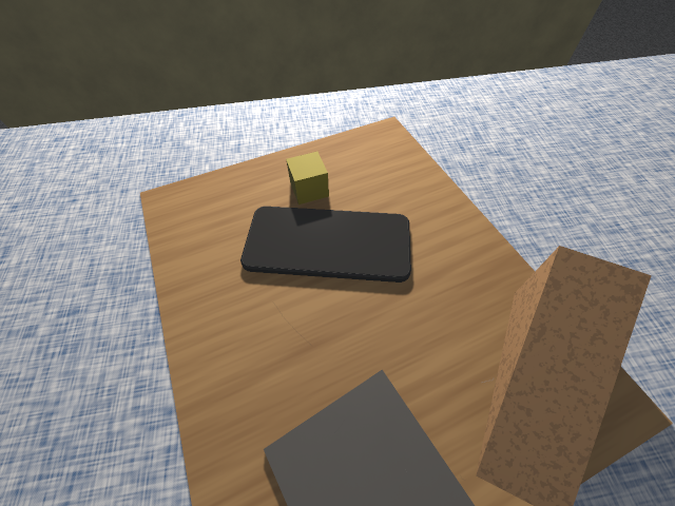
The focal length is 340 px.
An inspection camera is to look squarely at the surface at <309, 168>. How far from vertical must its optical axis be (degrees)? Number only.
0
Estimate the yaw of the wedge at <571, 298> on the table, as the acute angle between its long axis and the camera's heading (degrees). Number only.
27
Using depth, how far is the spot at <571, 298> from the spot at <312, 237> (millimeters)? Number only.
191
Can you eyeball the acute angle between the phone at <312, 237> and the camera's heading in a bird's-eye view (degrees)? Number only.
84
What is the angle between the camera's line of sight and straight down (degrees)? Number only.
34
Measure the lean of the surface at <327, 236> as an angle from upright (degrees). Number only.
90
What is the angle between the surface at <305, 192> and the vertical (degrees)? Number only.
0
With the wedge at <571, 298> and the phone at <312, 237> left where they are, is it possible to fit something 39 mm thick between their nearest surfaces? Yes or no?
yes
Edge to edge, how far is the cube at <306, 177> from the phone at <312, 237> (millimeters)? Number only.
10
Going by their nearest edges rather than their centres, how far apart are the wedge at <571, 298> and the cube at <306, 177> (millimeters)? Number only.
184
